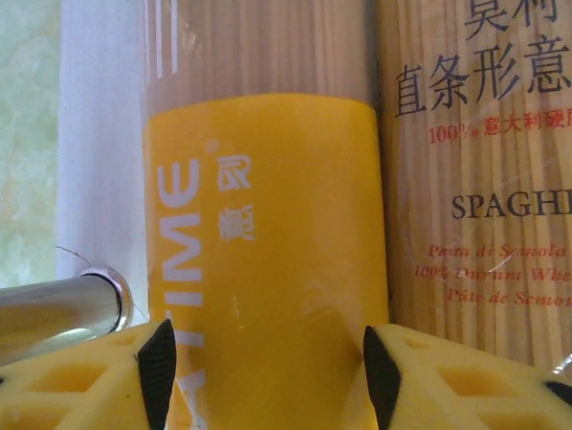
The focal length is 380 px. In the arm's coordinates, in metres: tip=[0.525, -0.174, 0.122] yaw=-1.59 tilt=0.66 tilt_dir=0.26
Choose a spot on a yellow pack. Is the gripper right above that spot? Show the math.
Yellow pack: pixel (266, 238)
Spot straight below the gripper: (270, 317)
Gap right in the picture ≈ 0.000 m
Gap up in the picture ≈ 0.020 m
Picture right, in the arm's axes = (cos(yaw), sin(yaw)) = (cos(-1.59), sin(-1.59)) = (-0.019, -1.000)
Picture up, in the arm's axes = (-sin(yaw), cos(yaw)) = (1.000, -0.019)
Move = gap right × picture right + gap up × picture up = 0.000 × (-0.019, -1.000) + 0.020 × (1.000, -0.019) = (0.020, 0.000) m
New position = tip + move = (0.525, -0.174) + (0.020, 0.000) = (0.545, -0.174) m
Distance to move = √(0.020² + 0.000²) = 0.02000 m
Lined up (within 0.02 m)? 0.02000 ≥ 0.02, so no
